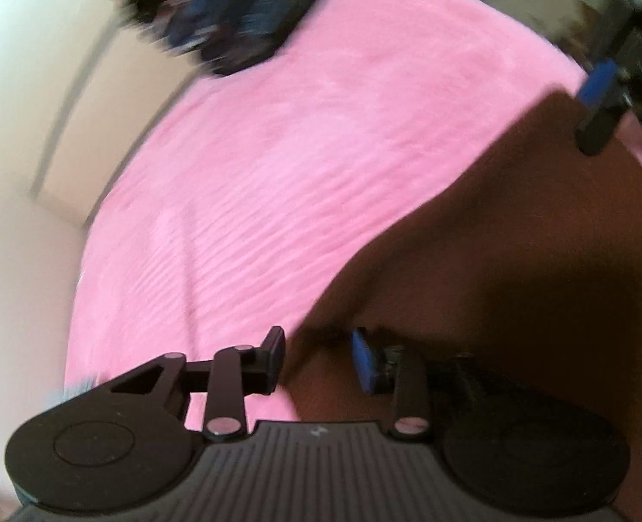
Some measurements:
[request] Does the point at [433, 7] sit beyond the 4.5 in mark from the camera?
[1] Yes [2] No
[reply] 1
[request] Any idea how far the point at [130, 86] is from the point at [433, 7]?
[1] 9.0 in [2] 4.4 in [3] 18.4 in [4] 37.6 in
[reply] 4
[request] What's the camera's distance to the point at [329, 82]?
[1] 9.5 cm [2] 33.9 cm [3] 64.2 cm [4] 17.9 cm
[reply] 2
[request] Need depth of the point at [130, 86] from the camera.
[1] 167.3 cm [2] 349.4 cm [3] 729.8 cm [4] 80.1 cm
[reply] 4
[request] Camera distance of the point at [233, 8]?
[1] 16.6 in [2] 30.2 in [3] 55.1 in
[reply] 1
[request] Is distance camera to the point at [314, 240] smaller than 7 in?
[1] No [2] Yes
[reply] 1
